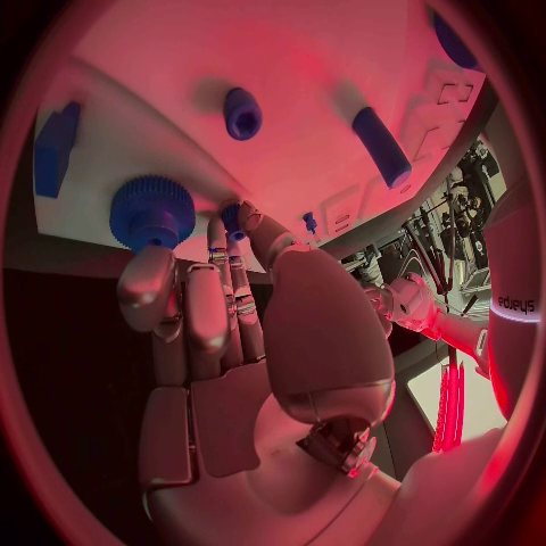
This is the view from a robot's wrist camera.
does the camera sit more than 5 cm from pixel [305, 191] Yep
Quick one: pixel [199, 201] or pixel [353, 198], which is farther out from the camera? pixel [353, 198]
40 cm — is pixel [315, 205] closer than that to the camera? Yep
What's the distance to pixel [234, 192] from the camera position? (in cm) Leave out the unit. 10.8
What distance is pixel [287, 125] from the camera at? (in cm) Leave out the unit. 6.2
how far is pixel [234, 192] from pixel [305, 191] in real life
(in cm) Leave out the unit. 6.6
